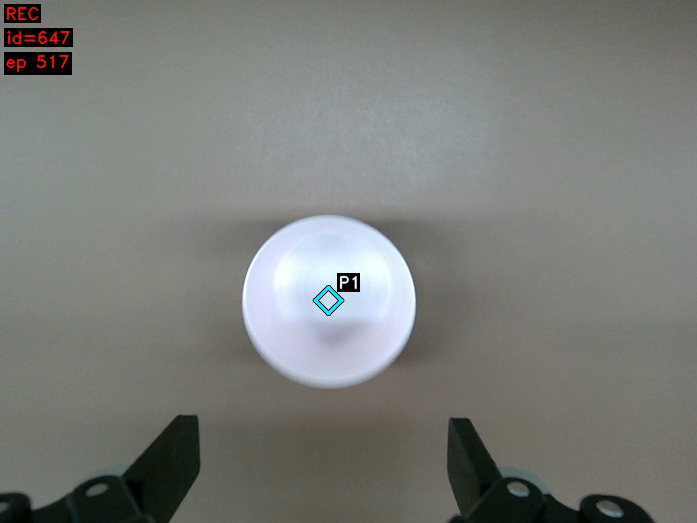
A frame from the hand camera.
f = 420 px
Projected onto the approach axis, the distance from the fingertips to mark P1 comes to 170 mm.
